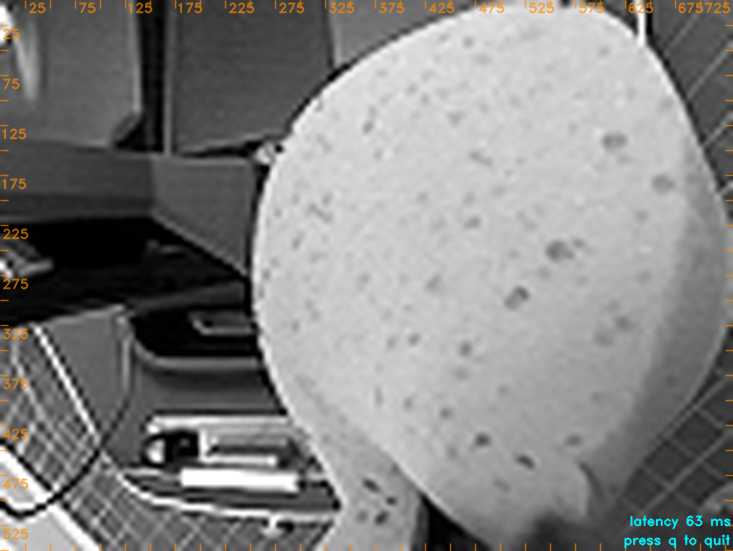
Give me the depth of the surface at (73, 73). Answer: about 507 mm
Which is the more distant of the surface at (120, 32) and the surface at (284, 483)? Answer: the surface at (120, 32)
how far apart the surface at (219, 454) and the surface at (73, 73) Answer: about 388 mm
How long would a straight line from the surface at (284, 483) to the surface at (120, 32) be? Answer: about 430 mm
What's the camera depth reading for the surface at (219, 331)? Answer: about 488 mm
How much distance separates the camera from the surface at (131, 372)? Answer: about 478 mm
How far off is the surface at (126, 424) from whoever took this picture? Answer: about 485 mm
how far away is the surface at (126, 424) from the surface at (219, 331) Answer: about 122 mm
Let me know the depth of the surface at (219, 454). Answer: about 425 mm
